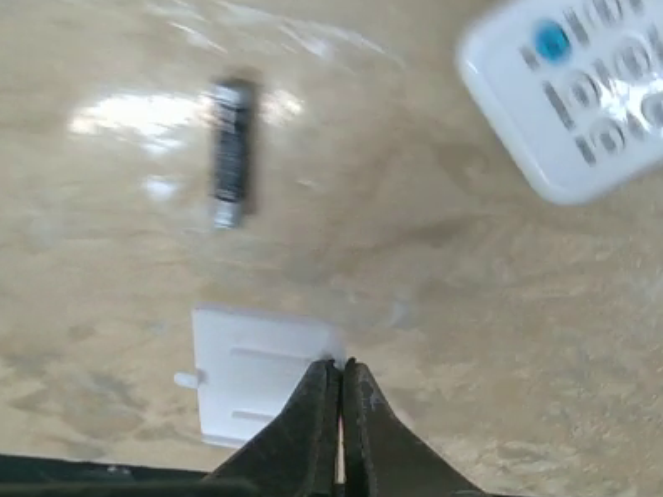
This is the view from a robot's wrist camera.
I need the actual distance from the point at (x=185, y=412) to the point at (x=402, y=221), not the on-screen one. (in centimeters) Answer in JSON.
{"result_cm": 11.9}

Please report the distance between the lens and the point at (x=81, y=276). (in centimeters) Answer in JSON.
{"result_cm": 22.8}

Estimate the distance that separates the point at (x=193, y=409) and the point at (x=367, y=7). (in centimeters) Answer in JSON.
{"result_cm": 15.7}

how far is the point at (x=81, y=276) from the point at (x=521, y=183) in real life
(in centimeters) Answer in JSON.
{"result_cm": 14.9}

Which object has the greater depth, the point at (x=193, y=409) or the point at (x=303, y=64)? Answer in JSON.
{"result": "point at (x=193, y=409)"}

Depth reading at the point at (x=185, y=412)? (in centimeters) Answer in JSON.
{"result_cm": 24.9}

